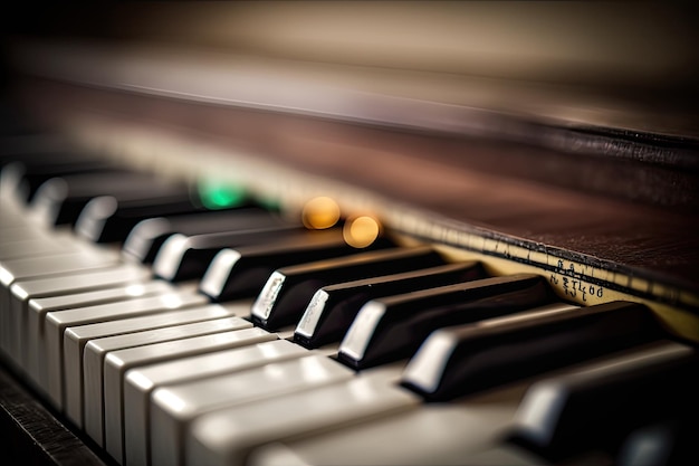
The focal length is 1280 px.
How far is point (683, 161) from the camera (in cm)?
38.3
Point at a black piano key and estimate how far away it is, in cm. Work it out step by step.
Position in the image: (523, 346)
Edges: (402, 376), (654, 320)
Size in the image = √((654 − 402)² + (376 − 320)²) = 258 px
Physical size ≈ 7.2 cm
Distance = focal length × physical size / size in the image = 1280 × 7.2 / 258 = 35.7 cm
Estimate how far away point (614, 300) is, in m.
0.386
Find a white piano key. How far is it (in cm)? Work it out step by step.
Position in the image: (137, 360)
Edges: (86, 405), (247, 322)
Size in the image = √((247 − 86)² + (405 − 322)²) = 181 px
Physical size ≈ 5.4 cm
Distance = focal length × physical size / size in the image = 1280 × 5.4 / 181 = 38.2 cm
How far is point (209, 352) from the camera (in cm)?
38.2
